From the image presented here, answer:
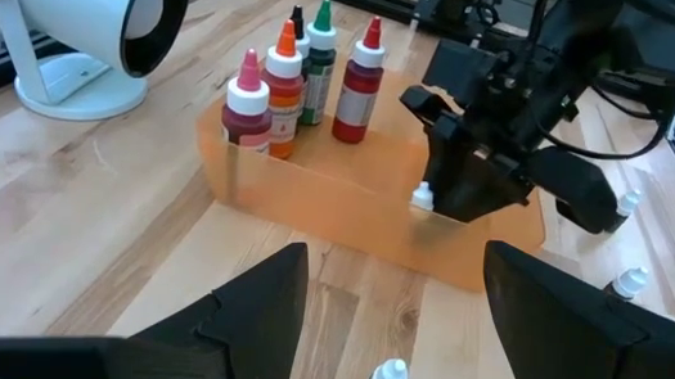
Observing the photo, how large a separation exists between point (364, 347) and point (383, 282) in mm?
54

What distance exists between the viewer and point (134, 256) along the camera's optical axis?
280 millimetres

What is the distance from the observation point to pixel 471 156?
28.3 cm

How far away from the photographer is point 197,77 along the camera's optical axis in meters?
0.454

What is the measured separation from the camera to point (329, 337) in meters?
0.263

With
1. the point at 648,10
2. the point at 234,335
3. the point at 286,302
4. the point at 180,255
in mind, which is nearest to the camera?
the point at 234,335

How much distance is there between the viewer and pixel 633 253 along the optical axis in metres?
0.382

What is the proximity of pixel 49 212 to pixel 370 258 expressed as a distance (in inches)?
8.90

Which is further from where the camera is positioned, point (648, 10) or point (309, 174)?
point (309, 174)

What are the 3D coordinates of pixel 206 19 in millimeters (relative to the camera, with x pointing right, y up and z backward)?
(-174, 226, -564)

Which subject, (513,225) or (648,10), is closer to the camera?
(648,10)

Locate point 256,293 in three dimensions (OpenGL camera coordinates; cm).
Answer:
(-1.5, -1.9, -7.6)

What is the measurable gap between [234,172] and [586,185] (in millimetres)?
225

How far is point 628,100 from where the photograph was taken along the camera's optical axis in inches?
26.51

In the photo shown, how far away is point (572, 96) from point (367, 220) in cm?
16.0

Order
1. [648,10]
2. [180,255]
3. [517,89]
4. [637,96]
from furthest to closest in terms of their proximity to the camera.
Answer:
[637,96] > [180,255] > [517,89] > [648,10]

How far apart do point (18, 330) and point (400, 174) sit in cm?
30.2

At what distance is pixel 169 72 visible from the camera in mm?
452

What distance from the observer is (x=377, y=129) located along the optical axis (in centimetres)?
44.1

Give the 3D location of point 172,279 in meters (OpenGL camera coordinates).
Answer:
(-0.105, -0.058, -0.273)

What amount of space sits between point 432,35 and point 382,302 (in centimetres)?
54.9

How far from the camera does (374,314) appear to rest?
28.2cm
